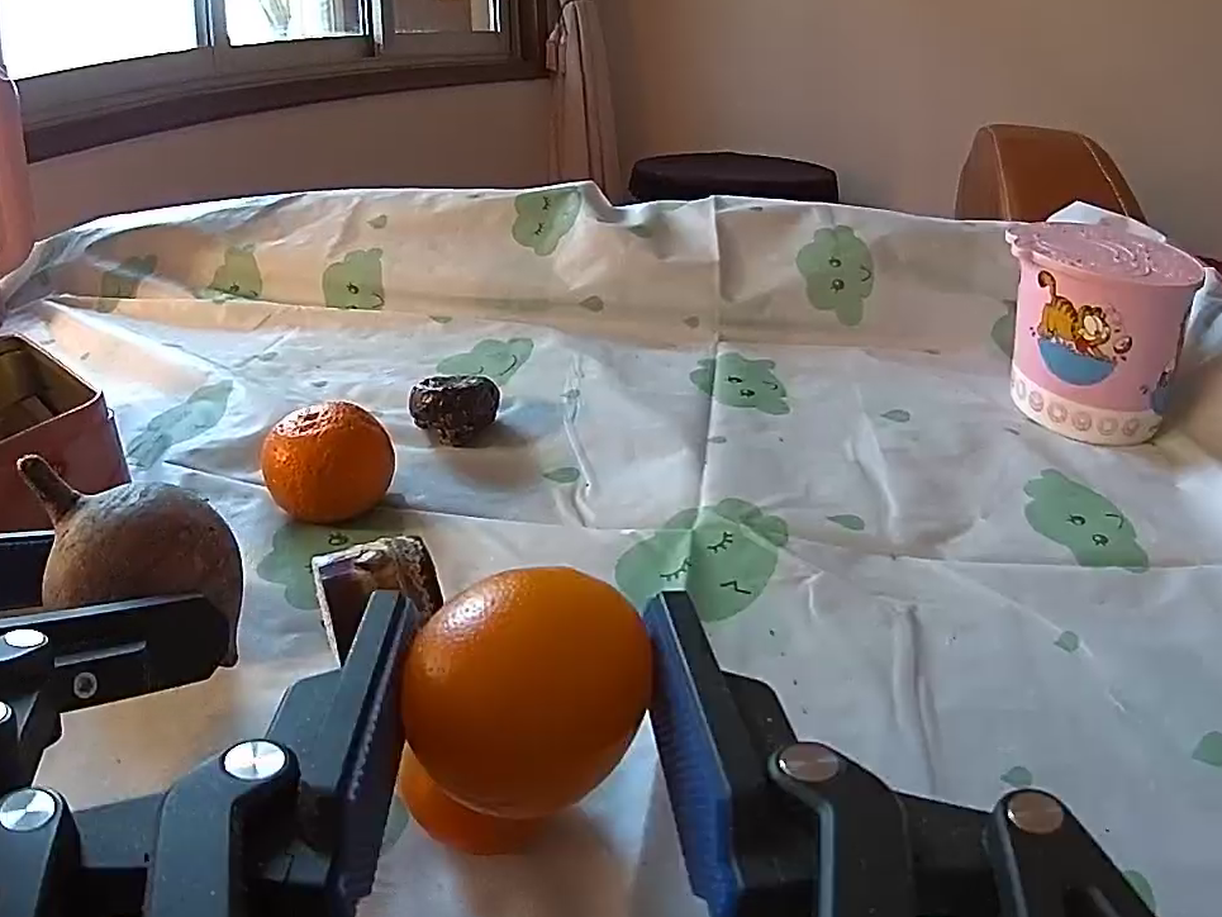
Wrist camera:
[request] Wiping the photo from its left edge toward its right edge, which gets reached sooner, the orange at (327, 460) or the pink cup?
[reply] The orange
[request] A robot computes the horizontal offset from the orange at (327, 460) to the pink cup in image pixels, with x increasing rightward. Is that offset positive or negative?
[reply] Positive
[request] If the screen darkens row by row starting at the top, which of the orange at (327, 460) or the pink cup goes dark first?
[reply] The pink cup
